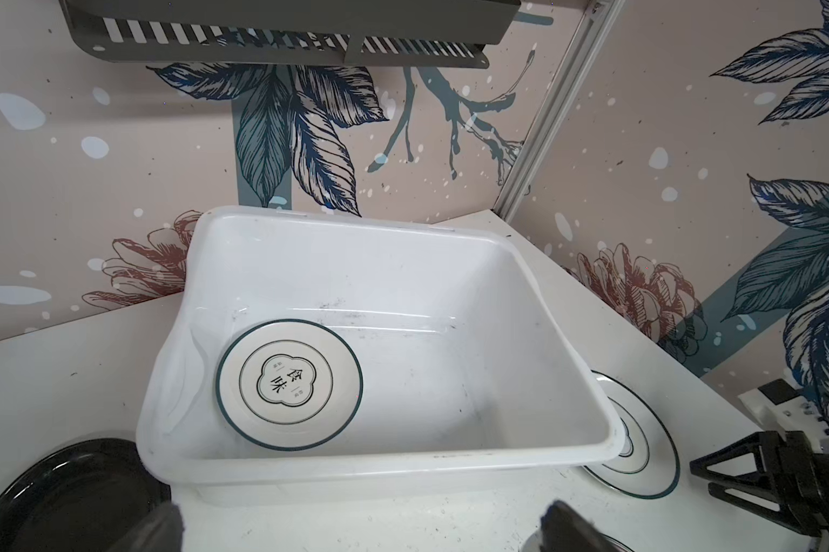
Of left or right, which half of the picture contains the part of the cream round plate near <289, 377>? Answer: left
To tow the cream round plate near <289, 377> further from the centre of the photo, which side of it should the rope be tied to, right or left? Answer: left
